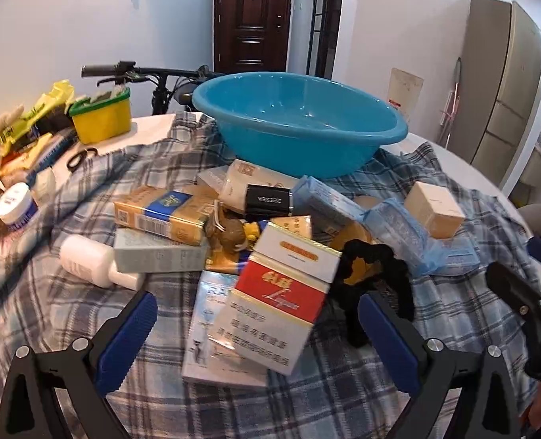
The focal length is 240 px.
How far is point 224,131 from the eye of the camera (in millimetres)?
320

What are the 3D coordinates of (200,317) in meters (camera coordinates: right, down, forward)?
(-0.049, 0.070, 0.158)

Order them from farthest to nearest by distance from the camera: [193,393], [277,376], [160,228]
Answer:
[160,228], [277,376], [193,393]

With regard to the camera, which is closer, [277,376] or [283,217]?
[277,376]

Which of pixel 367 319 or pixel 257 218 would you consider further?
pixel 257 218

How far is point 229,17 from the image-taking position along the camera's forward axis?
111.54 inches

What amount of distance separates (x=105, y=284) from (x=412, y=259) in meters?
0.261

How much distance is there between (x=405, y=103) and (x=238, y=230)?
0.516m

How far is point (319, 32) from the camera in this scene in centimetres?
212.7

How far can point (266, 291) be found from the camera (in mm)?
145

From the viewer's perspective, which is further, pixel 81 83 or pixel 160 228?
pixel 81 83

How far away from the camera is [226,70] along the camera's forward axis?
3.507 meters

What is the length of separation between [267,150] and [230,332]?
224mm

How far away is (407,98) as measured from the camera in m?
0.449

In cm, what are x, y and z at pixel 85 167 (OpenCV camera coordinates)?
(-27.9, -8.0, 28.5)

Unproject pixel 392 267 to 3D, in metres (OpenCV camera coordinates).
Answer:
(0.095, 0.037, 0.170)

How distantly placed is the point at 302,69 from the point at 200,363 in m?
3.521

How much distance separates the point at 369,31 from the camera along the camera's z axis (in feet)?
3.657

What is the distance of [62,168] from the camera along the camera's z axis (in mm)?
331

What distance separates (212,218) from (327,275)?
0.103 meters

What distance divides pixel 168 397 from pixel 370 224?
0.698 ft

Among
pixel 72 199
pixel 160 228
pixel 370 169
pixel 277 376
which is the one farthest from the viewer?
pixel 370 169

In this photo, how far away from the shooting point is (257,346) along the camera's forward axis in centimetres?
12.8
